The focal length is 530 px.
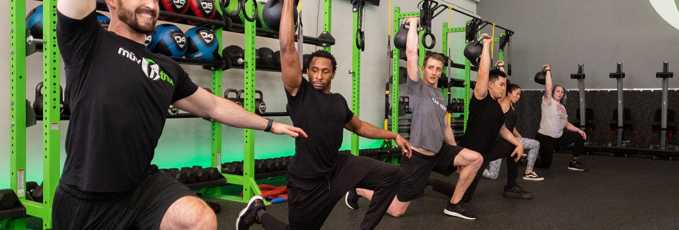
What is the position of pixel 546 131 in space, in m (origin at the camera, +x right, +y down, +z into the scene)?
(2.39, 0.19, 6.13)

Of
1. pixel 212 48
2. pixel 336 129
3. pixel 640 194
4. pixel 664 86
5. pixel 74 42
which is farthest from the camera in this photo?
pixel 664 86

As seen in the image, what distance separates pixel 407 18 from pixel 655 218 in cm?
217

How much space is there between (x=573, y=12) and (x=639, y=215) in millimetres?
5662

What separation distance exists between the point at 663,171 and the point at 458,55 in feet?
11.4

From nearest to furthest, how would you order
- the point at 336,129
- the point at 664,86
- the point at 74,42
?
the point at 74,42 < the point at 336,129 < the point at 664,86

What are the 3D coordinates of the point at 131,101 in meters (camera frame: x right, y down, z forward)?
(-0.56, -0.03, 1.41)

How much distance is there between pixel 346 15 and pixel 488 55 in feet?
9.06

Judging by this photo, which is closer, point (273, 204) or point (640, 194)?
point (273, 204)

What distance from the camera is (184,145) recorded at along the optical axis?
4.31 meters

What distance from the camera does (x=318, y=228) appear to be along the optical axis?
256 centimetres

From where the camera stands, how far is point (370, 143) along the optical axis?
6579 mm

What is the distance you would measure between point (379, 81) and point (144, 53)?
5.28 metres

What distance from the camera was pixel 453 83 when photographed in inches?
276

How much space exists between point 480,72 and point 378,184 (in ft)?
4.41

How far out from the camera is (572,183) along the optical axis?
525cm

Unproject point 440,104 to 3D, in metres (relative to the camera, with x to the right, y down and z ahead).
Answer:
(0.66, -0.07, 3.45)

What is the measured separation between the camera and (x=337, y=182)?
258cm

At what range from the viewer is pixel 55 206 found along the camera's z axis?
142 centimetres

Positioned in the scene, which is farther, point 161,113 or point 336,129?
point 336,129

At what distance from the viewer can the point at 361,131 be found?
2843 millimetres

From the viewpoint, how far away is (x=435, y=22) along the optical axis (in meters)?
7.80

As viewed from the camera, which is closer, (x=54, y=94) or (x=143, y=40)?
(x=143, y=40)
